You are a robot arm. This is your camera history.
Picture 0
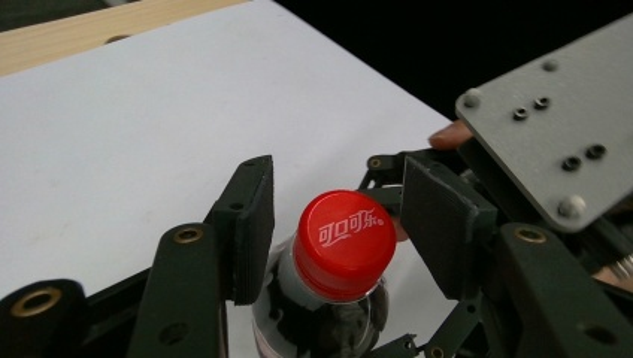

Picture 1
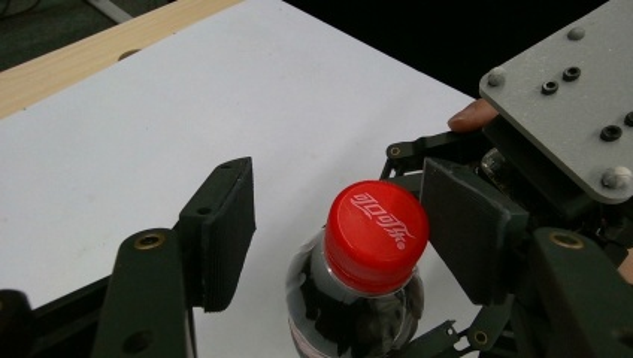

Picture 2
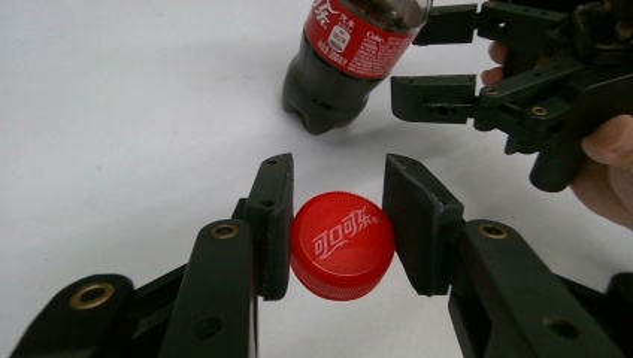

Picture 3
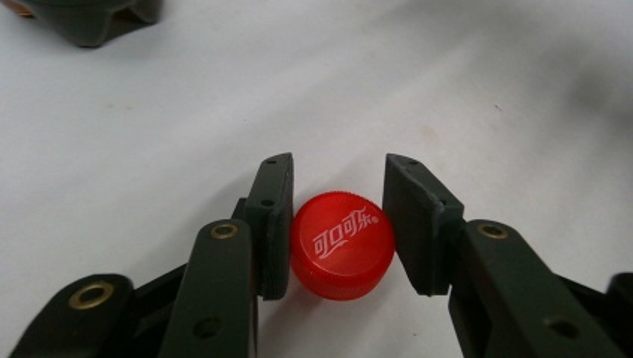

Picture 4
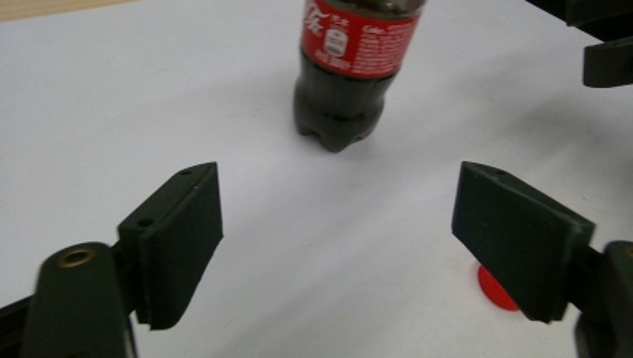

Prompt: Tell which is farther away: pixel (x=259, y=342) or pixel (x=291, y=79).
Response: pixel (x=291, y=79)

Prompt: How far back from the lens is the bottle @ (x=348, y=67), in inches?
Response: 6.7

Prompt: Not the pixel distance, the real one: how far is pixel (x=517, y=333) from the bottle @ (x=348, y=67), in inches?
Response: 6.6

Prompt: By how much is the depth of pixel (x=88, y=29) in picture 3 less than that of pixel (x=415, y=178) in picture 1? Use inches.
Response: 2.4

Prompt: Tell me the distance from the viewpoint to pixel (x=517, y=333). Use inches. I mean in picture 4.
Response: 6.8

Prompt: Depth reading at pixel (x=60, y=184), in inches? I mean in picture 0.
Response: 10.6

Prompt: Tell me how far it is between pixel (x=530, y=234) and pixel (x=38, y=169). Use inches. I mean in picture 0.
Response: 13.6

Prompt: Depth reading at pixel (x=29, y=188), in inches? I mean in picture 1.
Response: 11.1

